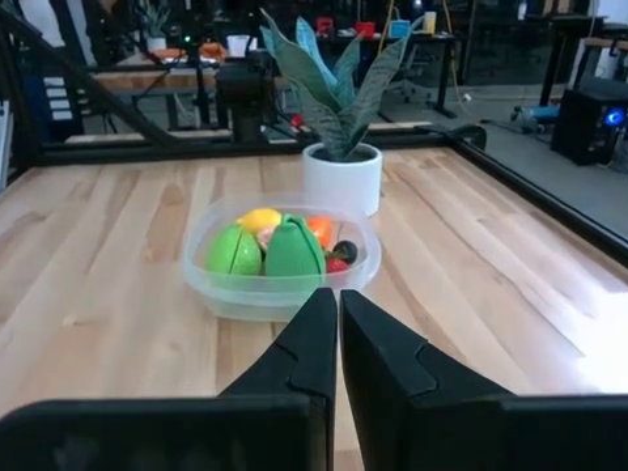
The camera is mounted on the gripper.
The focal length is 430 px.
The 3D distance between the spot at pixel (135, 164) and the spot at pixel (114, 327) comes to 41.5 cm.
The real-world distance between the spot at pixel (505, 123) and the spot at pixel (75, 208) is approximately 443.8 cm.
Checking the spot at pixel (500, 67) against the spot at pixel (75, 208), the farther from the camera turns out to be the spot at pixel (500, 67).
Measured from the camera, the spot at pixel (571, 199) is 268.3 cm away.
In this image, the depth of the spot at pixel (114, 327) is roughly 34.7 cm.
